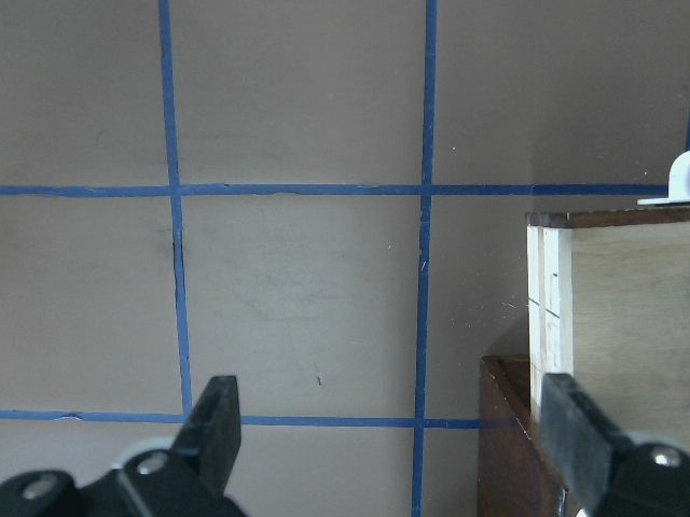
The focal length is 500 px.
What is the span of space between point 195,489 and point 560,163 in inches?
17.79

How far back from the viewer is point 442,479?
520 millimetres

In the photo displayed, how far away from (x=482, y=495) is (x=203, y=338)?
32.1 cm

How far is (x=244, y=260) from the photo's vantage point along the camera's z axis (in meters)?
0.487

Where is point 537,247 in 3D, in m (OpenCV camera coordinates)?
(0.127, -0.007, 0.349)

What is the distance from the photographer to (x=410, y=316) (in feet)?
1.612

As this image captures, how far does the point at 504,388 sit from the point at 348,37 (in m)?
0.335

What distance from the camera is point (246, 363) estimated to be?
19.91 inches

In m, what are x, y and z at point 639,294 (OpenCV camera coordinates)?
(0.204, 0.027, 0.358)

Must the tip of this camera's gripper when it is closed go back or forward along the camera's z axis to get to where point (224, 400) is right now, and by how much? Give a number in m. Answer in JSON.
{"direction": "back", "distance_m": 0.030}

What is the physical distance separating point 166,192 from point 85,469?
31.1 centimetres

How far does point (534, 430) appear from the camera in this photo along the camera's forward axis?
36.7 centimetres

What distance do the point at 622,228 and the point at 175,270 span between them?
0.390 m

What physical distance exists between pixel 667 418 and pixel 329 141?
35.1 cm

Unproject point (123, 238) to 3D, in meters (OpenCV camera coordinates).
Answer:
(-0.223, -0.018, 0.488)

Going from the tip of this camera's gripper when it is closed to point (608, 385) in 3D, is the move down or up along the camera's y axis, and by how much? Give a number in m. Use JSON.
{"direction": "down", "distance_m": 0.054}

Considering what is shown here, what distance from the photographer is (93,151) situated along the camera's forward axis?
47.4cm

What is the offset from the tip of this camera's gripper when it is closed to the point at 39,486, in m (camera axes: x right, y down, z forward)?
(-0.068, 0.003, -0.068)

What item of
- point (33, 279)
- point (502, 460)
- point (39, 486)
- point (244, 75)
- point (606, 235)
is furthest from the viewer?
point (33, 279)

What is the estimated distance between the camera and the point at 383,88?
456mm

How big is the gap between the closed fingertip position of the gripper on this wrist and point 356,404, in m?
0.367

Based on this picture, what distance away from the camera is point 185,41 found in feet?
1.490

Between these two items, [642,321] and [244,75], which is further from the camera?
[244,75]

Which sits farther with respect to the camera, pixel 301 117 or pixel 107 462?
pixel 107 462

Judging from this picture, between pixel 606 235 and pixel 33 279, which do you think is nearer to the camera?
pixel 606 235

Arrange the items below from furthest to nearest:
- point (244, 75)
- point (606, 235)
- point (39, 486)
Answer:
point (244, 75) → point (606, 235) → point (39, 486)

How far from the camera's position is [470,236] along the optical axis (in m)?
0.476
